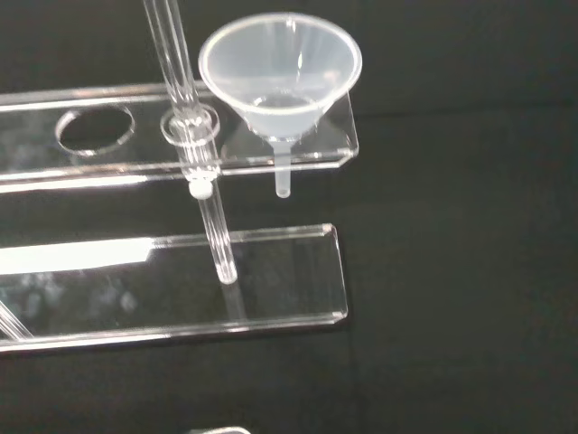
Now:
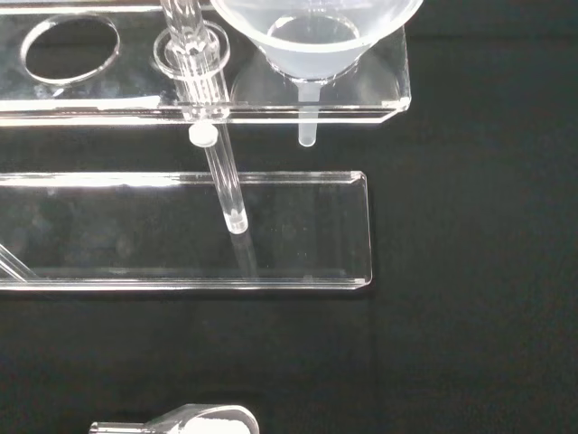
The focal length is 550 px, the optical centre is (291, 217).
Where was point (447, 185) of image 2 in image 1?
[405, 232]
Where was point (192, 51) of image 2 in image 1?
[191, 125]
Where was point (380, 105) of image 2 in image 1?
[336, 152]
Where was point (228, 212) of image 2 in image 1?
[219, 262]
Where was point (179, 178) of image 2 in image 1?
[175, 241]
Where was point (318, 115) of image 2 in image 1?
[290, 164]
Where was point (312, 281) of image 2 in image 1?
[296, 319]
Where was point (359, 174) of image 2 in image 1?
[330, 226]
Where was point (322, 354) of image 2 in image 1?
[309, 381]
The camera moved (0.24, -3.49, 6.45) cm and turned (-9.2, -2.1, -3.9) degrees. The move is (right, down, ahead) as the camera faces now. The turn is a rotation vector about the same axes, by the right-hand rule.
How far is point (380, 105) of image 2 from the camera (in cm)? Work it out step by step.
In image 1: (336, 152)
Lens distortion: small
Without the rotation = (336, 152) rotated by (9.2, 2.1, 3.9) degrees = (366, 64)
Disparity in y = 64 - 105 = -41 px
Pixels from centre = 64 - 217 = -153 px
Depth = (focal length × move down - pixels from centre × move ahead) / disparity = (550 × (-3.49) - (-153) × 6.45) / (-41) = (-1919.5 - (-986.85)) / (-41) = -932.65 / (-41) = 22.7 cm
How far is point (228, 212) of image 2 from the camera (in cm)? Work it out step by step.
In image 1: (219, 262)
Lens distortion: small
Without the rotation = (219, 262) rotated by (9.2, 2.1, 3.9) degrees = (240, 169)
Disparity in y = 169 - 212 = -43 px
Pixels from centre = 169 - 217 = -48 px
Depth = (focal length × move down - pixels from centre × move ahead) / disparity = (550 × (-3.49) - (-48) × 6.45) / (-43) = (-1919.5 - (-309.6)) / (-43) = -1609.9 / (-43) = 37.4 cm
